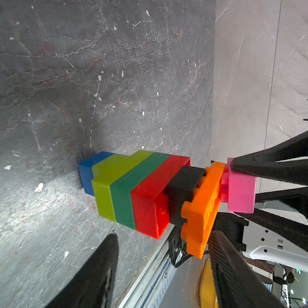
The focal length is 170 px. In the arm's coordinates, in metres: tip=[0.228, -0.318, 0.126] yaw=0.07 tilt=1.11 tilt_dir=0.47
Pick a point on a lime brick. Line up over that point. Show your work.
Lime brick: at (105, 187)
Going straight down, the gripper lands at: (49, 203)
Offset right in the image ≈ 0.009 m
Offset up in the image ≈ 0.019 m
Image right, in the arm's axes = (cos(yaw), sin(yaw)) = (cos(0.07), sin(0.07)) = (0.998, 0.070)
Image up, in the arm's axes = (-sin(yaw), cos(yaw)) = (-0.070, 0.998)
Move = offset right × image right + offset up × image up = 0.009 × (0.998, 0.070) + 0.019 × (-0.070, 0.998) = (0.008, 0.020) m
New position = tip + move = (0.228, -0.318) + (0.008, 0.020) = (0.236, -0.298) m
Distance to move = √(0.008² + 0.020²) = 0.022 m
Lined up already (within 0.02 m)? 0.022 ≥ 0.02, so no
